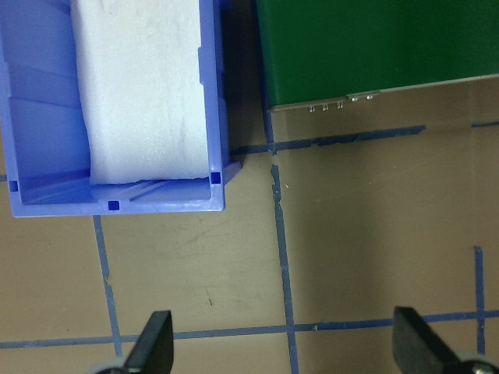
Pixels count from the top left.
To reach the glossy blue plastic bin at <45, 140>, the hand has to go left.
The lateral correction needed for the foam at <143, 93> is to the left.
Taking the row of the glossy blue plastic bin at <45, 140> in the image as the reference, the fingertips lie below it.
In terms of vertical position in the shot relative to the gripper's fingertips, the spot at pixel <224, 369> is further down.
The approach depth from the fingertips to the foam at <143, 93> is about 26.4 centimeters.
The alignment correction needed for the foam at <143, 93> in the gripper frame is 13.7 centimeters left and 13.5 centimeters up.
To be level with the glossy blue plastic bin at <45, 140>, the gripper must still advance 21.1 centimeters.
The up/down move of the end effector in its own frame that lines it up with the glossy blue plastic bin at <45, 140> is 8.2 centimeters up.
